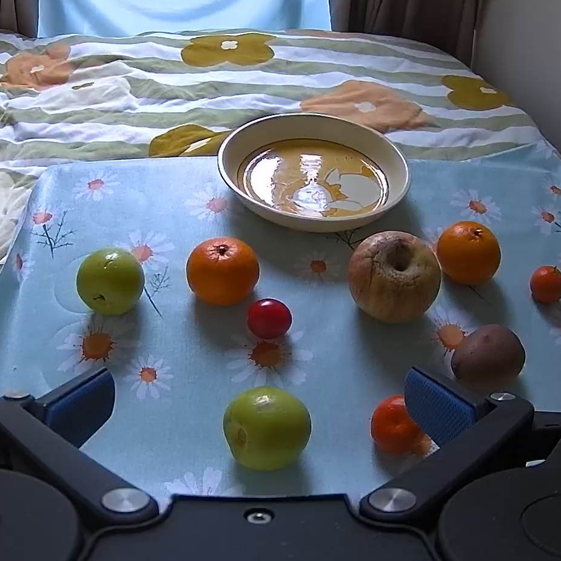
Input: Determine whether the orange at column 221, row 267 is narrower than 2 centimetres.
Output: no
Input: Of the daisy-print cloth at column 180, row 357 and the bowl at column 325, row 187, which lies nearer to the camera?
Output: the daisy-print cloth
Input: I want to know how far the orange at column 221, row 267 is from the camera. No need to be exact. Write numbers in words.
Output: thirty-four centimetres
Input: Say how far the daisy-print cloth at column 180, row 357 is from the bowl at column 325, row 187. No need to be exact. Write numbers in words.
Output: twenty-four centimetres
